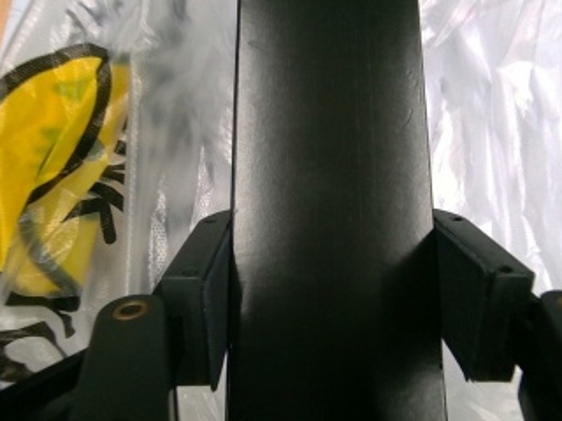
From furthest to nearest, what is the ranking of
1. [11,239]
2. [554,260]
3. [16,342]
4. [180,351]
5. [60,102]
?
[554,260] > [60,102] > [11,239] > [16,342] > [180,351]

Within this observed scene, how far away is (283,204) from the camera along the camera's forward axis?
0.081m

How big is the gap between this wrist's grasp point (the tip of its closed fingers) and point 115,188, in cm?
9.9

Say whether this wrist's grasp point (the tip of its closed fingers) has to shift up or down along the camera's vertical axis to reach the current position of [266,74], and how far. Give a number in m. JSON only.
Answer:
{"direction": "up", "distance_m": 0.038}

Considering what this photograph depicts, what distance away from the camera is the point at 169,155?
6.76 inches

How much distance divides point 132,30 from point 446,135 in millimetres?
164

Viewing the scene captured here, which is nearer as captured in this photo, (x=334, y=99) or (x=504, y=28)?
(x=334, y=99)

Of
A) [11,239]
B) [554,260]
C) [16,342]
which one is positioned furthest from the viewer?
[554,260]

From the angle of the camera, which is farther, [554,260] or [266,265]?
[554,260]

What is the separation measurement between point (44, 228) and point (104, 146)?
44 mm

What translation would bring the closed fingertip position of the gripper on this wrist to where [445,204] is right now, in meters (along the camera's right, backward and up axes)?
(0.071, -0.082, 0.010)

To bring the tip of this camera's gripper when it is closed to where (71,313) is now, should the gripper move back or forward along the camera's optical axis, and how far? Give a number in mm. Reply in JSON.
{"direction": "forward", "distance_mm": 33}

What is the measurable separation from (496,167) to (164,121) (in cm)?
17.2

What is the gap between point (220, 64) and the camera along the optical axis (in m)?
0.188

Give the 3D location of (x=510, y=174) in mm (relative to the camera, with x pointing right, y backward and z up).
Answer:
(126, -203, 20)

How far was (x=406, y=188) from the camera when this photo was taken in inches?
3.19

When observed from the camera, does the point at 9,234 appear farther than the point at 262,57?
Yes

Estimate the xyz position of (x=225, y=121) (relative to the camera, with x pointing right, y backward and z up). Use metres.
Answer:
(-0.027, -0.188, 0.043)

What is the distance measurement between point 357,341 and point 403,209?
2.9cm

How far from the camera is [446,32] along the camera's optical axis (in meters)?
0.216

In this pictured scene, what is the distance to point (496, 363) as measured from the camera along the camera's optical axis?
0.067 m

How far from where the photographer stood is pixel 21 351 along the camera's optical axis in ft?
0.384

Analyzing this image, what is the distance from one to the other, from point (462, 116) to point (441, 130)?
0.016 meters

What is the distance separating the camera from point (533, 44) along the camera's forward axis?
0.205 metres

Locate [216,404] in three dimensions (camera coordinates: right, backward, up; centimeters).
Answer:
(-2.7, -16.5, -8.4)

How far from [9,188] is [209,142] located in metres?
0.082

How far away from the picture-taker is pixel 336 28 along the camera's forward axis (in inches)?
3.54
